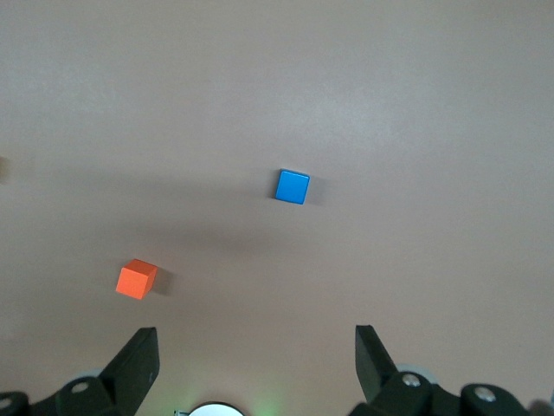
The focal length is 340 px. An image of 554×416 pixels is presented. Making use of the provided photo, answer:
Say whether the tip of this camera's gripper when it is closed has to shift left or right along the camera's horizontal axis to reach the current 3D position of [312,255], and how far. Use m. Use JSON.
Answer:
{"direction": "right", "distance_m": 0.074}

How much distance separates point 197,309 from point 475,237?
555 mm

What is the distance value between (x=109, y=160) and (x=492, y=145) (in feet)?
2.279

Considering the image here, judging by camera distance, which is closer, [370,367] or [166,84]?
[370,367]

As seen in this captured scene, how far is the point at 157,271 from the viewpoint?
65.4 cm

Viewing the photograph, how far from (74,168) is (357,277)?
572 millimetres

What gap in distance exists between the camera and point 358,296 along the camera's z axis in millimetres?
655

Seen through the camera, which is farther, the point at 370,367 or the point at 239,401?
the point at 239,401

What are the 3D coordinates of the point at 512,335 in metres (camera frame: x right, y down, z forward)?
(0.466, 0.253, 0.664)

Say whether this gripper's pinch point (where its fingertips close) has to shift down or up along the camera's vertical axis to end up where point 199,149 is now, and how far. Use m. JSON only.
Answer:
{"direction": "up", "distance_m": 0.168}

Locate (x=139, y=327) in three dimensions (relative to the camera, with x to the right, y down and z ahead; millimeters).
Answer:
(-284, 240, 678)

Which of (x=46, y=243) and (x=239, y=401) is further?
(x=239, y=401)

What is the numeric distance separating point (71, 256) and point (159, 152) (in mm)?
278

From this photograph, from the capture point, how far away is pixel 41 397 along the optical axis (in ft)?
2.350

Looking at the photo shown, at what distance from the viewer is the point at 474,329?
26.11 inches

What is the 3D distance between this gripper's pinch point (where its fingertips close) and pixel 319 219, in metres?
0.474

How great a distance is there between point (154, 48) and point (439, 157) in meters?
0.538

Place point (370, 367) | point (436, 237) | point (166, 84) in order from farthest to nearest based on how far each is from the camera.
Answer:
point (436, 237) → point (166, 84) → point (370, 367)

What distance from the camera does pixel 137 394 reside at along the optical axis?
0.125m

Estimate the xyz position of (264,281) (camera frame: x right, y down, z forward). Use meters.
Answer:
(-0.029, 0.140, 0.653)

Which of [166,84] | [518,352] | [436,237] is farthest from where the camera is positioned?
[518,352]

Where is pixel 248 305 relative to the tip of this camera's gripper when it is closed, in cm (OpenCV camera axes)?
(-4.9, 13.1, 50.0)

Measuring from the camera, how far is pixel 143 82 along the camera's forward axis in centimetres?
58.7

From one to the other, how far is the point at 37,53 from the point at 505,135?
836 mm

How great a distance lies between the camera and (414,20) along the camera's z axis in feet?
1.830

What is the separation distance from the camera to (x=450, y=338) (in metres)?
0.668

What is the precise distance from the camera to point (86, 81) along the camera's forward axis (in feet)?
1.929
